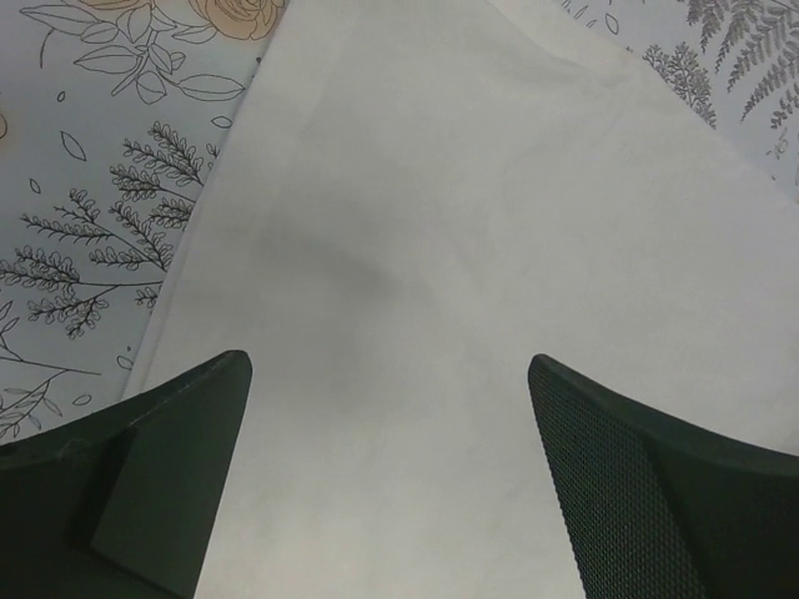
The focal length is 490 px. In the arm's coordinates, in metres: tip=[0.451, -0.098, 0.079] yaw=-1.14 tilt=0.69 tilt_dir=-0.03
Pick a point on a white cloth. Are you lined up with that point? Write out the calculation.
White cloth: at (456, 190)
Going straight down, the gripper lands at: (337, 312)
Gap right in the image ≈ 0.050 m
Gap up in the image ≈ 0.050 m
Image right, in the arm's axes = (cos(yaw), sin(yaw)) = (cos(-1.14), sin(-1.14)) = (0.418, -0.909)
Image up, in the arm's axes = (-sin(yaw), cos(yaw)) = (0.909, 0.418)
Move = gap right × image right + gap up × image up = 0.050 × (0.418, -0.909) + 0.050 × (0.909, 0.418) = (0.066, -0.025) m
Target = tip + move = (0.451, -0.098) + (0.066, -0.025) = (0.517, -0.123) m
Length of the move = √(0.066² + (-0.025)²) = 0.071 m
Lined up (within 0.02 m)? 0.071 ≥ 0.02, so no
